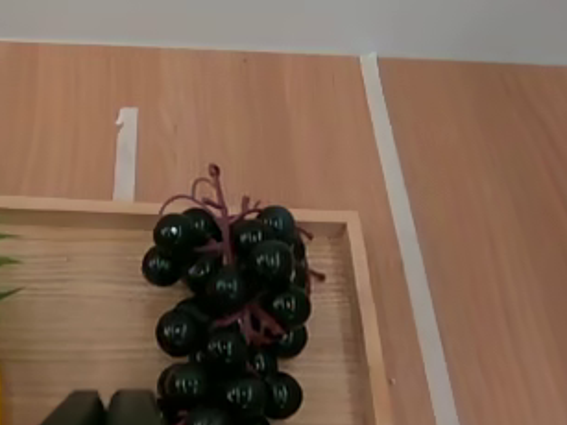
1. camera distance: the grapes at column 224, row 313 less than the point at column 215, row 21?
yes
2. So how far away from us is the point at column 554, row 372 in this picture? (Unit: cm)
roughly 39.0 centimetres
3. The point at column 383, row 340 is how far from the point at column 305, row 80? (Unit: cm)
roughly 19.2 centimetres
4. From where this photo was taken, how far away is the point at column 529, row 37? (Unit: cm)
roughly 51.3 centimetres
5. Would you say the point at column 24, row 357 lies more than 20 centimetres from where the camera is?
yes
